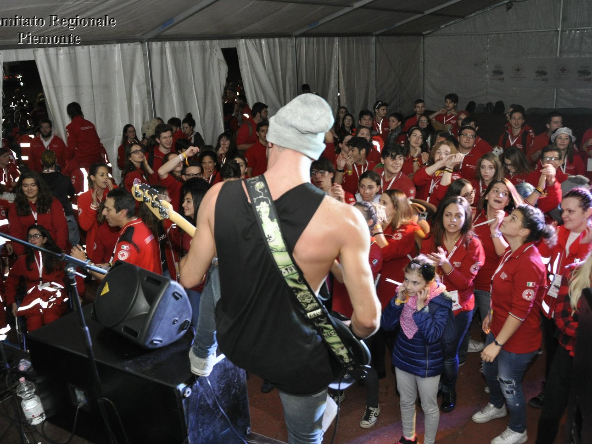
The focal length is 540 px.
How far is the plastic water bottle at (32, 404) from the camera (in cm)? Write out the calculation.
Edges: (22, 377), (38, 424)
True size ≈ 28.3 cm
Size in pixels = √((38 - 22)² + (424 - 377)²) = 50 px
Distance from the camera = focal length × true size / size in pixels = 540 × 28.3 / 50 = 305.6 cm
